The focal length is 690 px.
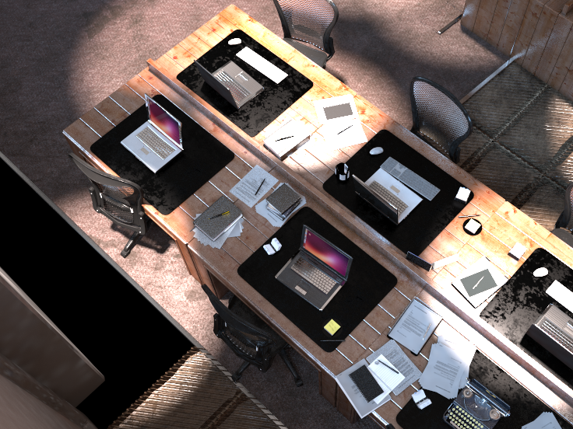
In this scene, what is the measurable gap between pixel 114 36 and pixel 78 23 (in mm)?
409

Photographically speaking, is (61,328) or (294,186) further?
(61,328)

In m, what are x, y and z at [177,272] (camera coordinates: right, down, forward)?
(-0.84, 0.45, 5.39)

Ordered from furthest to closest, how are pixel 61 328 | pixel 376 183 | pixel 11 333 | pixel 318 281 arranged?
pixel 61 328, pixel 376 183, pixel 318 281, pixel 11 333

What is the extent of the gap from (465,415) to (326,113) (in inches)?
93.2

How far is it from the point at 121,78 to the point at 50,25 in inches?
39.1

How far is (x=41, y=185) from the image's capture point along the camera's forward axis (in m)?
5.84

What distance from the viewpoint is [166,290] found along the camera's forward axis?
532 cm

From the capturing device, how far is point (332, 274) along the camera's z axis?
14.7ft

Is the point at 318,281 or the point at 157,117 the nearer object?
the point at 318,281

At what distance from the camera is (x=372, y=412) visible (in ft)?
13.4

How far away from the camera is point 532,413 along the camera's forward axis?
4.01 meters

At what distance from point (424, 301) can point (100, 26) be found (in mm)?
4197

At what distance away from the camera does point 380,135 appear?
5.02 m

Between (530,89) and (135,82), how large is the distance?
11.2 ft

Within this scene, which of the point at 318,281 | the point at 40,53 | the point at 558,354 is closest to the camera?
the point at 558,354

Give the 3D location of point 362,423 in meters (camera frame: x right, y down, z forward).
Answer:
(0.53, 1.46, 4.75)

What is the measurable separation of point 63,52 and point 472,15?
12.4ft

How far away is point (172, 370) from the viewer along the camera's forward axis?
502cm

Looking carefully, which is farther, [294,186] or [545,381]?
[294,186]

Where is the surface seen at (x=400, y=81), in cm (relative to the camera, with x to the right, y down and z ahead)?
(102, -119, 619)

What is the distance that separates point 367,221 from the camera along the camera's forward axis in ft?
15.4

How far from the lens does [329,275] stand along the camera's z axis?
4.49 m
